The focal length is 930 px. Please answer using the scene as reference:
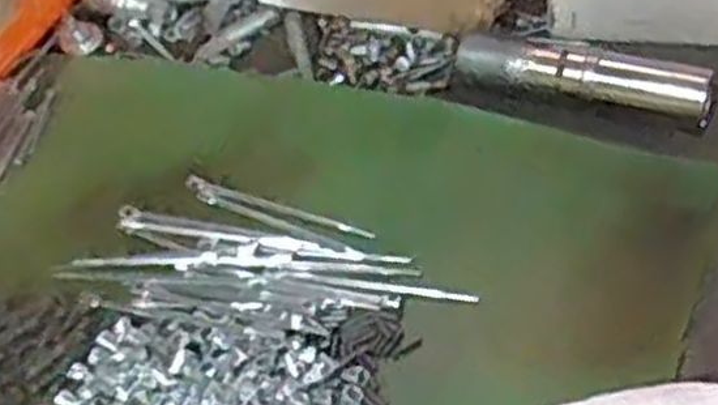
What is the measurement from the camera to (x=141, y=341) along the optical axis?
386 millimetres

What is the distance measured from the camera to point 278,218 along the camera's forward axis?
0.420 meters

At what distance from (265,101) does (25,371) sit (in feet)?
0.538

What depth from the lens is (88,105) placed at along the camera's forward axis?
485 millimetres

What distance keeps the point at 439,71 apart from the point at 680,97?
12.3 cm

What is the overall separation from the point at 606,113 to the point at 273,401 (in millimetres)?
206

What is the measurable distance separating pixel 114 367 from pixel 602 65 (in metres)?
0.248

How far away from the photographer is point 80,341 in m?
0.393

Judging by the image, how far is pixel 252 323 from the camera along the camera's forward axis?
0.381 meters

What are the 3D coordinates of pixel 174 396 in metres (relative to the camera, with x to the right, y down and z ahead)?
(-0.068, 0.074, 0.367)

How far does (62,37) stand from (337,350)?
0.802ft

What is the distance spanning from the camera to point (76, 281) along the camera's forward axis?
1.371ft

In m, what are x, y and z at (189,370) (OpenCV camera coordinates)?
(-0.063, 0.065, 0.372)

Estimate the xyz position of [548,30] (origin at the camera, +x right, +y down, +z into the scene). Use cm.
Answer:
(9.8, -8.8, 47.5)

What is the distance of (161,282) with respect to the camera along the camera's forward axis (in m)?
0.405

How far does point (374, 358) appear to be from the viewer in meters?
0.369

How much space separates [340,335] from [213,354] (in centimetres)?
4.8

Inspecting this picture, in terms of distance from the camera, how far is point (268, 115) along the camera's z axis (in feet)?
1.542
